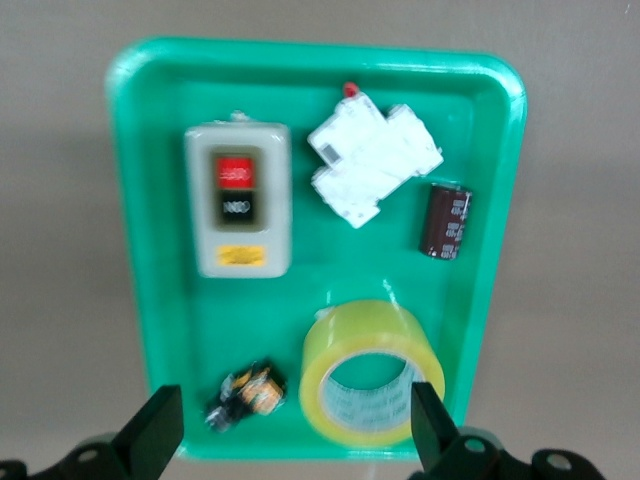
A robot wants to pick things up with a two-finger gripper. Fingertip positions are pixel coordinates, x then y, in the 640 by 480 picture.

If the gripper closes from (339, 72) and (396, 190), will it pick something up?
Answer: Yes

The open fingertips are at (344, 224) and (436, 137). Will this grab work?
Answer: Yes

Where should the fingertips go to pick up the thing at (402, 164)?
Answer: [[309, 106], [402, 191]]

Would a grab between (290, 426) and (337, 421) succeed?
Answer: No

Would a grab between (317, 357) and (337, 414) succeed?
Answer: No

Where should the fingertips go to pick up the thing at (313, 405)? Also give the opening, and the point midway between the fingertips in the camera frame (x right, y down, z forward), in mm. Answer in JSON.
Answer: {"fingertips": [[289, 379], [338, 370]], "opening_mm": 42, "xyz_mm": [-8, 109, 323]}

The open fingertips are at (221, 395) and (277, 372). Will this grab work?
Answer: No

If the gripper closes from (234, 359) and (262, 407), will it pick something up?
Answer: Yes

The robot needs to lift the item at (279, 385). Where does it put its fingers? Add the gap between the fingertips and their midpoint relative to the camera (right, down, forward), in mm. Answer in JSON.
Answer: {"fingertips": [[216, 354], [258, 422]], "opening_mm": 81, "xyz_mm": [-74, 128, 339]}

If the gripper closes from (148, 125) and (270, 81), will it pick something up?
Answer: No

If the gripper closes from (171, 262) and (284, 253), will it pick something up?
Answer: No

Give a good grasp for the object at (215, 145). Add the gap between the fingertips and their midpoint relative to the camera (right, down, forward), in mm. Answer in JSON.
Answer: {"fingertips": [[187, 195], [307, 198]], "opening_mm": 81, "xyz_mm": [-52, -32, 264]}

